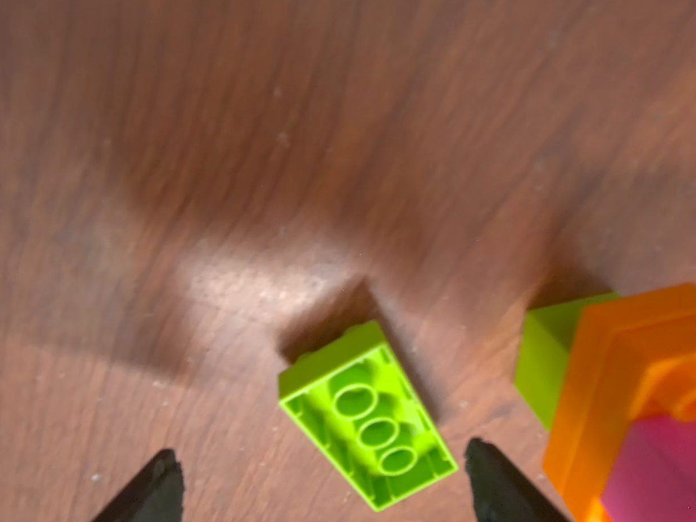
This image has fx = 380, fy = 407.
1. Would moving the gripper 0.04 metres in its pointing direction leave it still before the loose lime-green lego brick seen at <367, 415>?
no
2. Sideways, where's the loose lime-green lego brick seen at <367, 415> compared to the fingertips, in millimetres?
11 millimetres to the right
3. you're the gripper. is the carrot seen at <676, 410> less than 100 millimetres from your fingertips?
yes
